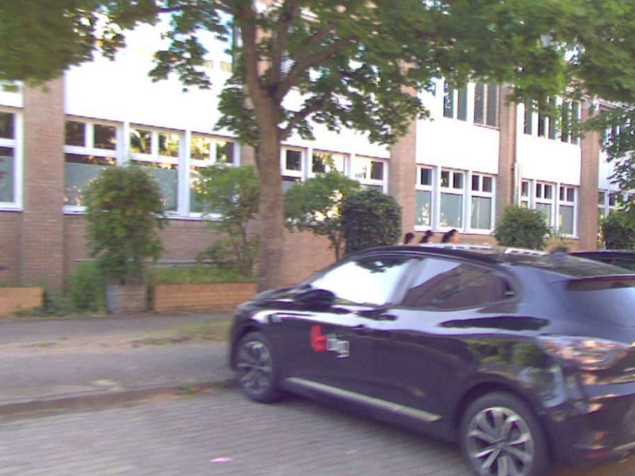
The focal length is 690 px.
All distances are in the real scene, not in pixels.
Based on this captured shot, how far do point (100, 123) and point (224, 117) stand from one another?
607 cm

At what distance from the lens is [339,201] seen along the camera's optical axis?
1623 centimetres

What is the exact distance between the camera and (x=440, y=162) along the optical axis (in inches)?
934

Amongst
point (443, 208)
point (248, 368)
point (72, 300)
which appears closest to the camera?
point (248, 368)

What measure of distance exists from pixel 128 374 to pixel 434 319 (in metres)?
3.12

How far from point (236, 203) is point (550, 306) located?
10.6 m

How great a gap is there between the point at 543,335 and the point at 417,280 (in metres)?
1.12

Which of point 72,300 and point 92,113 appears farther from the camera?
point 92,113

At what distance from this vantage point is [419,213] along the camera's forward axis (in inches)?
922

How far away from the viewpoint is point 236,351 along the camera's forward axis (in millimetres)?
6335

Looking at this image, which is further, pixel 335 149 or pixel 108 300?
pixel 335 149

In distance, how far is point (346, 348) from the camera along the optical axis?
205 inches

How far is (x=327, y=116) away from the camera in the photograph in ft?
41.5

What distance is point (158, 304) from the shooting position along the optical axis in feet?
40.2

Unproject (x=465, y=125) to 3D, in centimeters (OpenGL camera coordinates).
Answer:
(524, 381, -2439)

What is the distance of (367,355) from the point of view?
4967mm

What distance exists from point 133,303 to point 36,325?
199cm

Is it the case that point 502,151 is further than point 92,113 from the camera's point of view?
Yes

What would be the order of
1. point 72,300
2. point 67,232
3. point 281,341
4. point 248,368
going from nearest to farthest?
point 281,341 < point 248,368 < point 72,300 < point 67,232

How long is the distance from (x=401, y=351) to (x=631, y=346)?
1477 mm

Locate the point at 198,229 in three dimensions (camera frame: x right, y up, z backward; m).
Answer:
(-3.05, 0.20, -18.22)

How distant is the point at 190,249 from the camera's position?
1806 centimetres

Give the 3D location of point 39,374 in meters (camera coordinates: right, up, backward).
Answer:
(-2.45, -1.17, -6.26)
